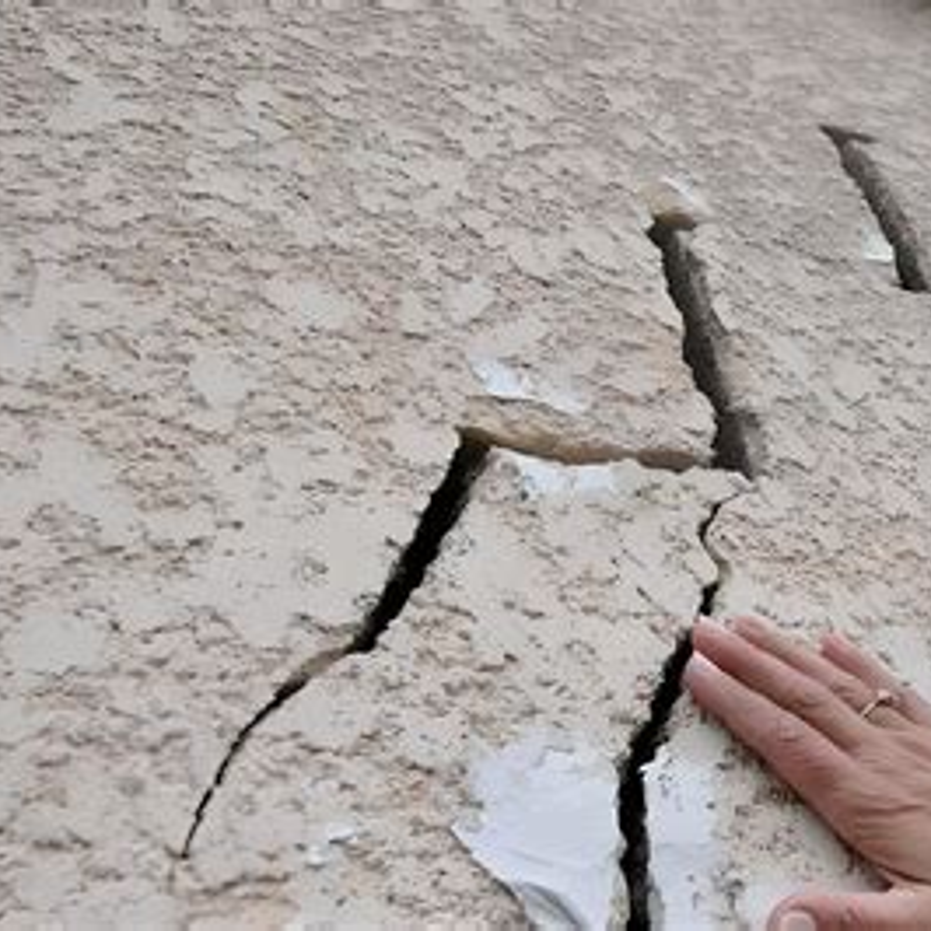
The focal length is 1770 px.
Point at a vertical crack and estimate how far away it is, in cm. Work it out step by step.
Pixel: (383, 607)
Opposite edges: (180, 855), (488, 446)
Apparent size = sqrt((488 - 180)^2 + (855 - 446)^2) = 512 px
Physical size: about 23.0 cm
Depth = focal length * physical size / apparent size = 1770 * 23.0 / 512 = 79.5 cm
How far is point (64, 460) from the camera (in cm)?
72.9
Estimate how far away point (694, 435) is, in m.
0.901
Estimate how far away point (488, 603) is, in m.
0.760
